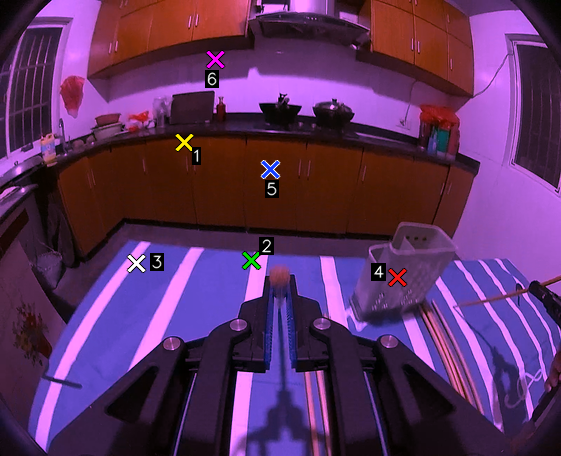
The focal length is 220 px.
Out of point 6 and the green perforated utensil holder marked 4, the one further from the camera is point 6.
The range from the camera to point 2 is 41 cm.
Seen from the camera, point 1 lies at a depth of 128 cm.
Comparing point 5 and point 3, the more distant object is point 5.
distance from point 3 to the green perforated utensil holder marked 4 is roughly 46 cm
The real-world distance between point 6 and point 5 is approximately 123 cm.
